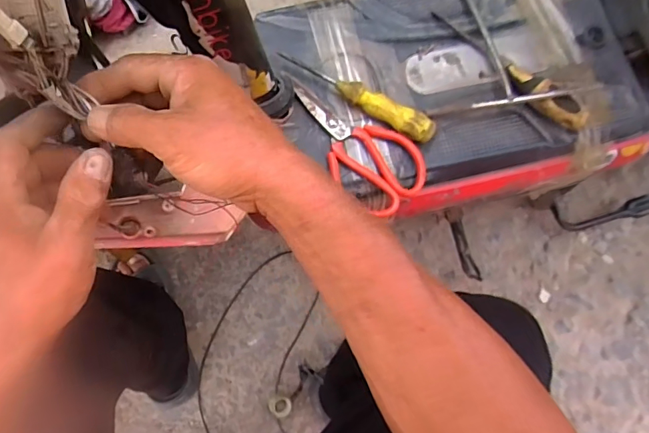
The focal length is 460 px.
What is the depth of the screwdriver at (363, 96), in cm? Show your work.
Opposite edges: (278, 53), (430, 139)
Real size parallel to the image plane: about 20.1 cm
Size in pixels = sqrt((430 - 278)^2 + (139 - 53)^2) = 175 px
Distance from the camera = focal length * real size / size in pixels = 460 * 20.1 / 175 = 52.8 cm
